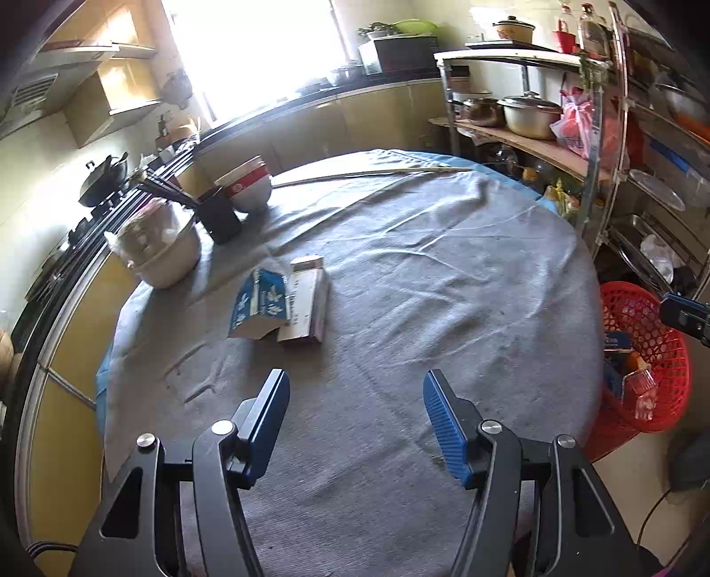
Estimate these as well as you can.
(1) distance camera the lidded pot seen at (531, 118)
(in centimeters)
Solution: ~54.8 cm.
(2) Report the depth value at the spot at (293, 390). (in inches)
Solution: ~10.0 in.
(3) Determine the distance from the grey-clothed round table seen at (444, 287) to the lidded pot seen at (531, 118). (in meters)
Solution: ~0.745 m.
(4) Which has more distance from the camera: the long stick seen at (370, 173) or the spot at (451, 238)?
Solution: The long stick seen at (370, 173).
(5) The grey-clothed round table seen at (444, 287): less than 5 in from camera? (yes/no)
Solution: No.
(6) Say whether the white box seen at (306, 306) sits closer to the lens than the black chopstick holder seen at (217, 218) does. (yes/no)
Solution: Yes.
